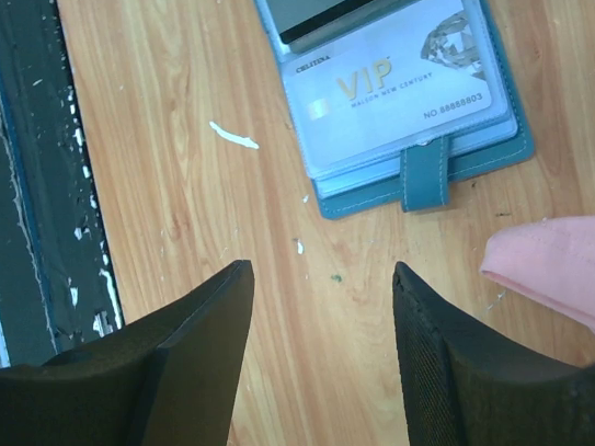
Give me the range from the camera to the pale credit card at x=391, y=82. around 20.8 cm
In order to align with the pale credit card at x=391, y=82, should the arm translate left or right? right
